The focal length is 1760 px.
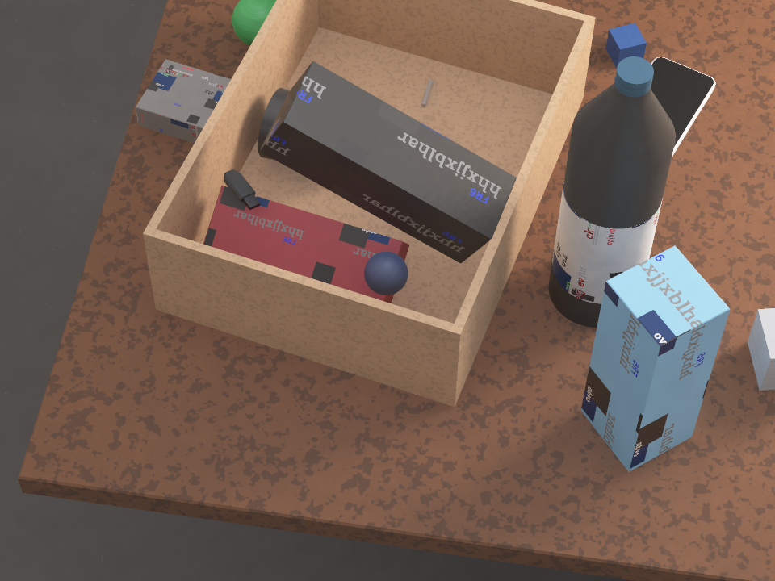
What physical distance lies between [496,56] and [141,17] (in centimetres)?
104.7

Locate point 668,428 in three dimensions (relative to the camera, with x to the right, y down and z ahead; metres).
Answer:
(0.247, 0.121, 1.548)

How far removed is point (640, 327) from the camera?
4.666 ft

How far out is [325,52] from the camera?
73.05 inches

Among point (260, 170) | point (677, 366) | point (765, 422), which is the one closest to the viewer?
point (677, 366)

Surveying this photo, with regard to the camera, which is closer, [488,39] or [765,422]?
[765,422]

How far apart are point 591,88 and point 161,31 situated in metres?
0.459

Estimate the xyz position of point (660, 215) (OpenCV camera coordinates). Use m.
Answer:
(0.270, -0.074, 1.741)

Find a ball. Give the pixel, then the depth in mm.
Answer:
(386, 273), 1576 mm

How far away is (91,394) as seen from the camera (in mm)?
1615

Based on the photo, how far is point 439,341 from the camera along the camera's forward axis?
153.4 centimetres

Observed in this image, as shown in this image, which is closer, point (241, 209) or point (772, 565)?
point (772, 565)

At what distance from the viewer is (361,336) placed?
1573 millimetres

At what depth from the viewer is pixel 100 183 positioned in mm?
2531

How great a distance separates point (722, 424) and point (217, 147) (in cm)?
53.6

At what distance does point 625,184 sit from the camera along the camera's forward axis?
4.872 feet

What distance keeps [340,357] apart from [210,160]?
227mm

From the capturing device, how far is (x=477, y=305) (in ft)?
5.107
